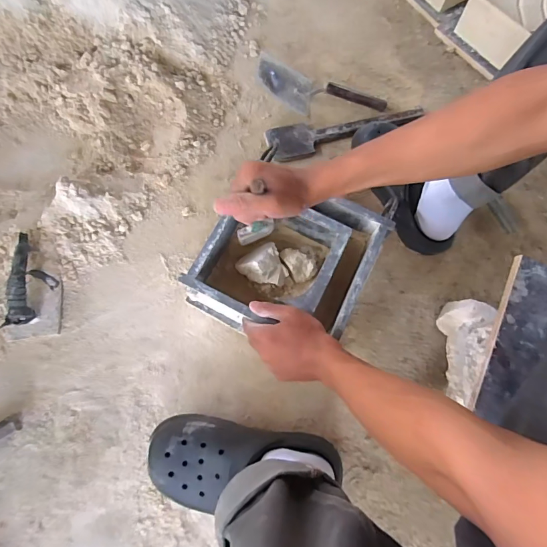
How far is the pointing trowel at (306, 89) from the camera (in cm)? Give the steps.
Opposite edges: (258, 66), (386, 111)
True span ≈ 28.9 cm
Apparent span = √((386 − 258)² + (111 − 66)²) = 136 px
Focal length ≈ 390 px
Distance = focal length × true span ÷ apparent span = 390 × 28.9 ÷ 136 = 82.9 cm
